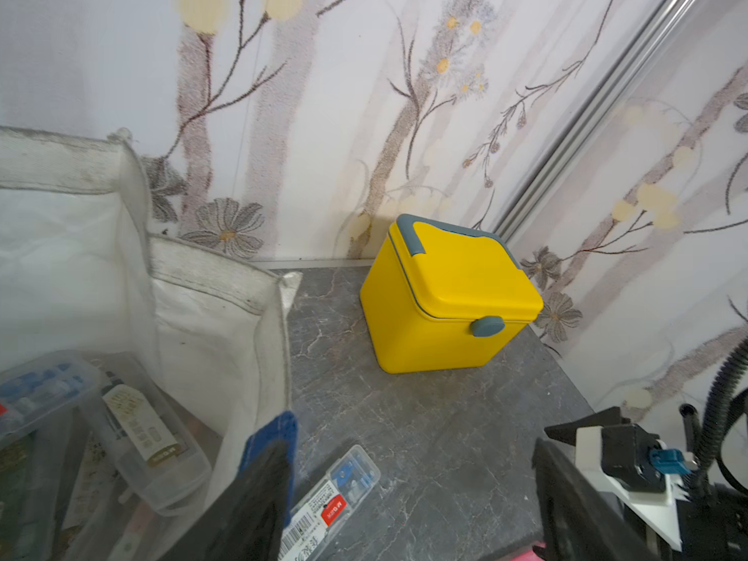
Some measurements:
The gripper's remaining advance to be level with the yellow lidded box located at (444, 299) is ten inches.
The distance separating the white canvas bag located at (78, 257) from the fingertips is nine inches.
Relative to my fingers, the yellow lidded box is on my right.
